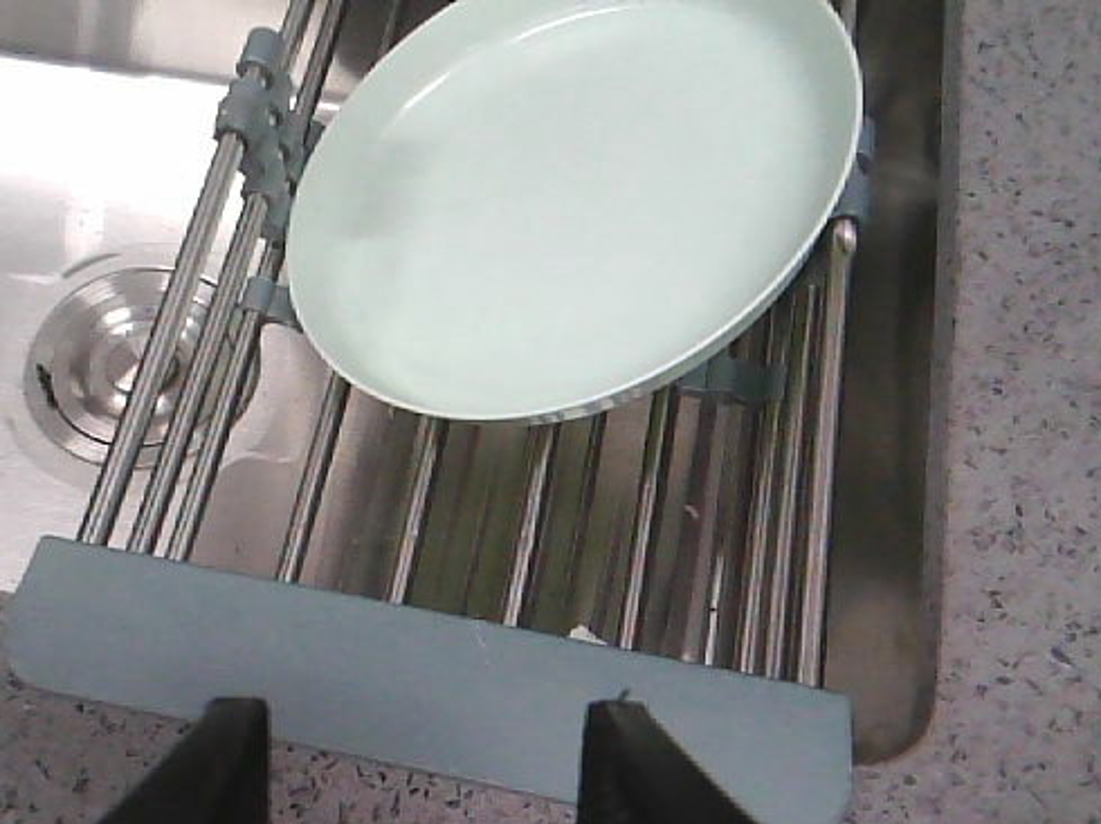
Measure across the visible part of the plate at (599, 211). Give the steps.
Real size: about 17.5 cm
Edge pixels: (293, 211), (830, 211)
Apparent size = 830 - 293 = 537 px
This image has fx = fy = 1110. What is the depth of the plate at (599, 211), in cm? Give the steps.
Distance = focal length * real size / apparent size = 1110 * 17.5 / 537 = 36.2 cm
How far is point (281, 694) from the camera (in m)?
0.24
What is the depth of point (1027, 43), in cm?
34.3
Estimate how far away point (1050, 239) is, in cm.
31.3
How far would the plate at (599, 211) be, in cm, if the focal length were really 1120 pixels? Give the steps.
Distance = focal length * real size / apparent size = 1120 * 17.5 / 537 = 36.5 cm
